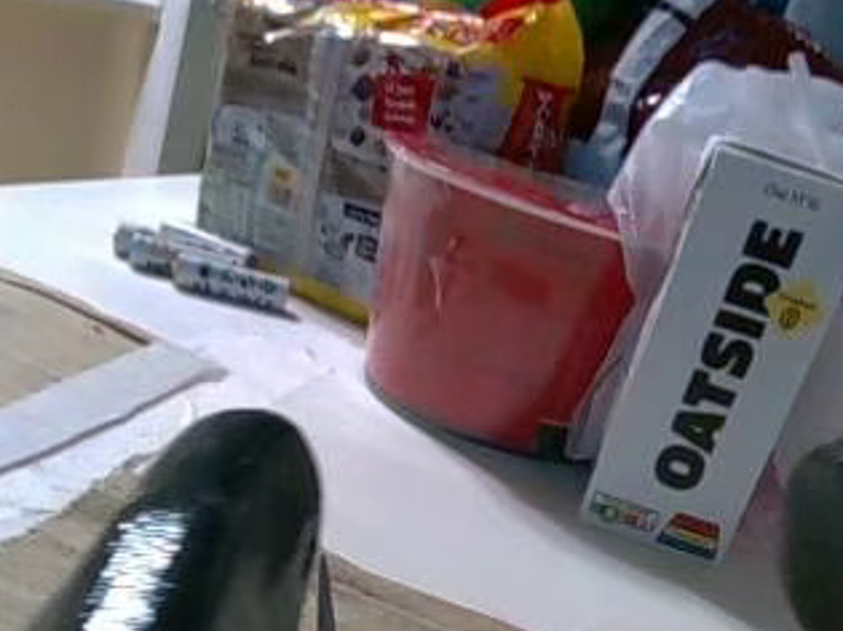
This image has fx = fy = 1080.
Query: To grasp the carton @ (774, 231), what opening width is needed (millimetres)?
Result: Roughly 46 millimetres
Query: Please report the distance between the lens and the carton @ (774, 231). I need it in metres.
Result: Roughly 0.289 metres
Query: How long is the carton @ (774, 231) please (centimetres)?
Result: Roughly 11.6 centimetres
